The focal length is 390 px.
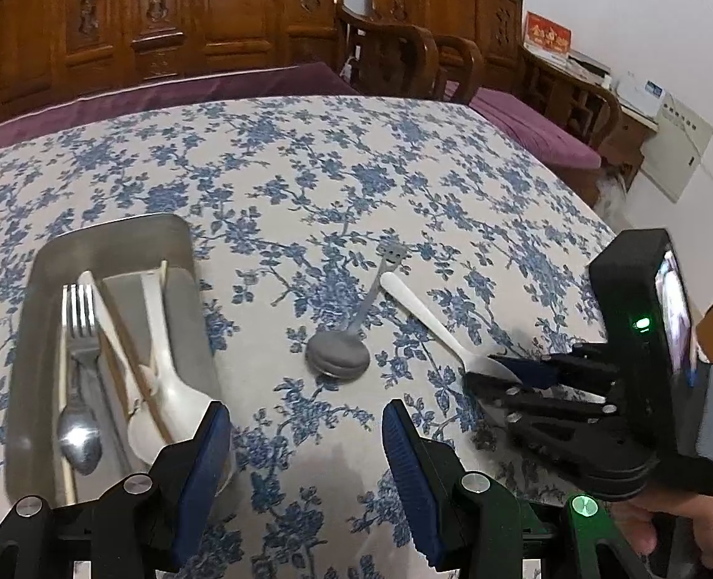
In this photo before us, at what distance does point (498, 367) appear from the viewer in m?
0.254

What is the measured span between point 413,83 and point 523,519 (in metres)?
0.855

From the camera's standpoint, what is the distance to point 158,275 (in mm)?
258

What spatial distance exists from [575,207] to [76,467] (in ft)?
2.130

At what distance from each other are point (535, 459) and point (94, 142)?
606 millimetres

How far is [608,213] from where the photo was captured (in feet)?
4.903

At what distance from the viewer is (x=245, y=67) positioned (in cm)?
103.4

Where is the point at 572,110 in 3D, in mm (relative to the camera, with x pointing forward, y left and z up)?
(1172, -834, 678)

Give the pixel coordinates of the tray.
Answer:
[107,237]

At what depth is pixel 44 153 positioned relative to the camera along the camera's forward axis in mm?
398

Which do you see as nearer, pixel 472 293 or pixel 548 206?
pixel 472 293

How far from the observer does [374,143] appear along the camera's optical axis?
0.504 meters

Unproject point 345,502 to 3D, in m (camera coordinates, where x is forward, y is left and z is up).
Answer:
(0.193, 0.003, -0.119)

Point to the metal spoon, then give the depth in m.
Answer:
(338,351), 0.248 m

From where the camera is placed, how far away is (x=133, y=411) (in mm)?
188

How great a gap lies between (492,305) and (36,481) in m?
0.358

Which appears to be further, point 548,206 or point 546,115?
point 546,115

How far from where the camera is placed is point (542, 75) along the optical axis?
4.113ft

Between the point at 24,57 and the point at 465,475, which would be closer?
the point at 465,475
